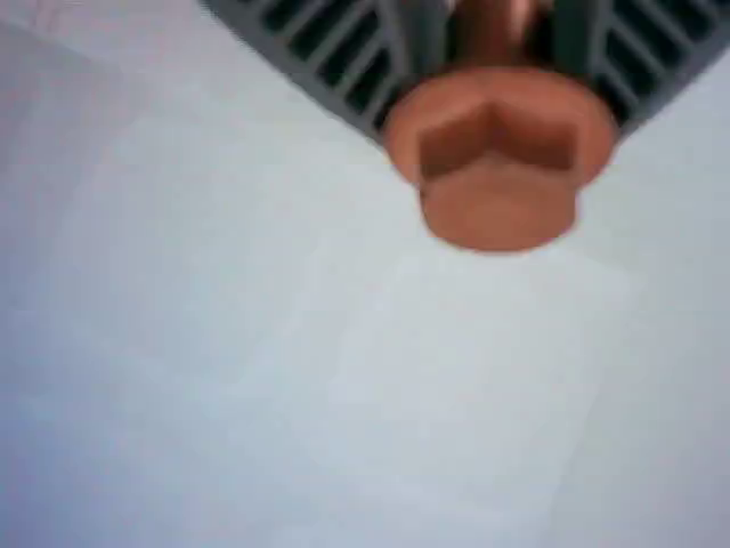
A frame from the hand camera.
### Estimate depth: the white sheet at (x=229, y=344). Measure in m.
0.262 m

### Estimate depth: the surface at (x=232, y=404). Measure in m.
0.265 m

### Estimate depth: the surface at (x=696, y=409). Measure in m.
0.257 m

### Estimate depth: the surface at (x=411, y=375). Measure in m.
0.261 m

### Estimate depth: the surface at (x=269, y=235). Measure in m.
0.257 m

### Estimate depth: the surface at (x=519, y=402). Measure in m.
0.260 m

